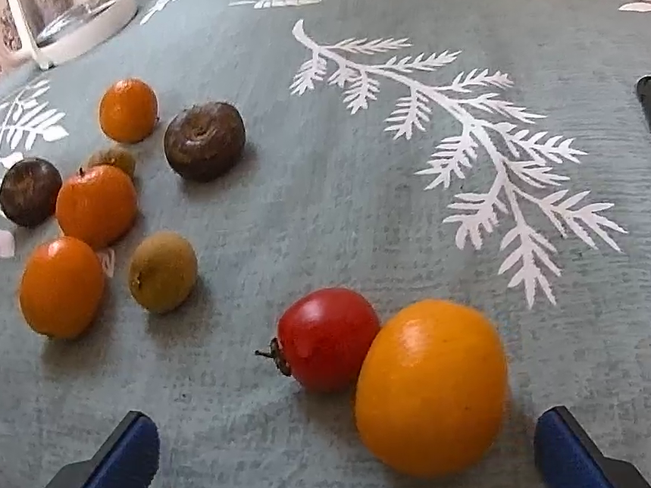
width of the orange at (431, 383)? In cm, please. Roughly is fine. I'd put it at 3 centimetres.
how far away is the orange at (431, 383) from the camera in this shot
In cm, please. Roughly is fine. Looks like 10 centimetres.
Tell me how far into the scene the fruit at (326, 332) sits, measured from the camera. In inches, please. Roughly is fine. Somewhere near 5 inches.
